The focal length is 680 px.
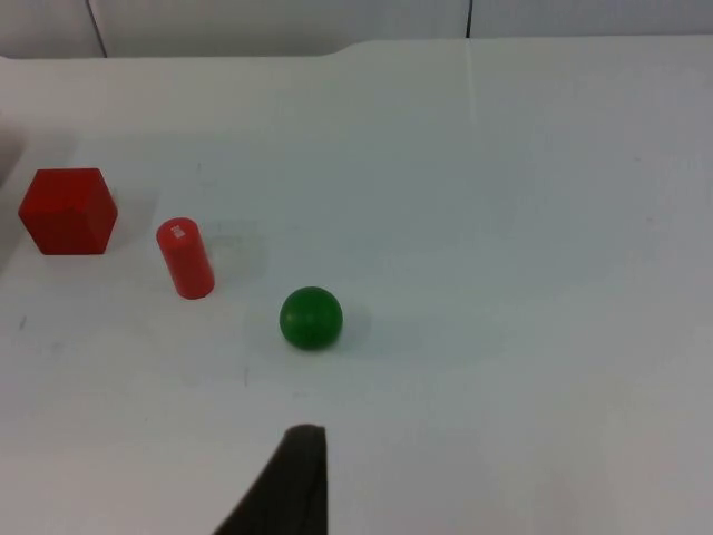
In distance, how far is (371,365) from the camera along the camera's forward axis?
18.36 inches

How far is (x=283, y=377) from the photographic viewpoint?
46.2 centimetres

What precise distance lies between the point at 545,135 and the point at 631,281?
0.182 metres

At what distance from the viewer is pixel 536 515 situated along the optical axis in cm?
39.5

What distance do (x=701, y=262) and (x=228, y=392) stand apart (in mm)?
363

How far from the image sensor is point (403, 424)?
0.436 metres

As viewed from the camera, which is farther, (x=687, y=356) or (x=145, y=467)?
(x=687, y=356)

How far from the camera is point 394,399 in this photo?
448 mm

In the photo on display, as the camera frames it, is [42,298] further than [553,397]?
Yes

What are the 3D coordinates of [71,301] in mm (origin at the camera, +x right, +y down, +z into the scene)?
(-212, 11, 513)

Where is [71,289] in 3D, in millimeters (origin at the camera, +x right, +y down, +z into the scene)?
(-215, 2, 520)

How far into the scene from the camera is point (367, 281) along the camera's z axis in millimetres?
517

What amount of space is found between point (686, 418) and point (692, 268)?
0.135 m

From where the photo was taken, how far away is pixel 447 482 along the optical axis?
410mm

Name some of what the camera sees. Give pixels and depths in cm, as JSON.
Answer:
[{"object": "red cube", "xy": [69, 210], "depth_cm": 50.7}, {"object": "upright red cylinder", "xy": [186, 258], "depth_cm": 47.6}, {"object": "green ball", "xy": [310, 318], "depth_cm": 45.5}]

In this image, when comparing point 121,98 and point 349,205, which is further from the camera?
point 121,98

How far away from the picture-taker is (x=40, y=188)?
523 mm

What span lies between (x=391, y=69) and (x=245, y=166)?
0.203 m
